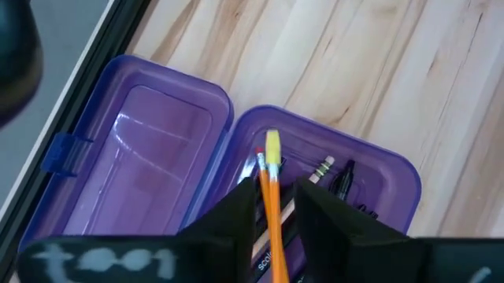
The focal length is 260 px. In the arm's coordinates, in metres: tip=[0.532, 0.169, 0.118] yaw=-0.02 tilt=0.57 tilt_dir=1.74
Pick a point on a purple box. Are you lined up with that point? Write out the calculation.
Purple box: at (150, 161)
Going straight down, the gripper lands at: (281, 193)
Error right in the image: about -0.117 m
Error up in the image: about 0.029 m
Image right, in the arm's axes = (cos(yaw), sin(yaw)) = (cos(-0.02), sin(-0.02)) = (1.000, -0.020)
Image up, in the arm's axes = (-sin(yaw), cos(yaw)) = (0.020, 1.000)
Move = error right * image right + error up * image up = -0.117 * (1.000, -0.020) + 0.029 * (0.020, 1.000) = (-0.116, 0.031) m
Goal = tip + move = (0.532, 0.169) + (-0.116, 0.031) = (0.416, 0.200) m
Distance to move = sqrt((-0.116)^2 + 0.031^2) = 0.120 m
Lined up (within 0.02 m)? 0.120 >= 0.02, so no
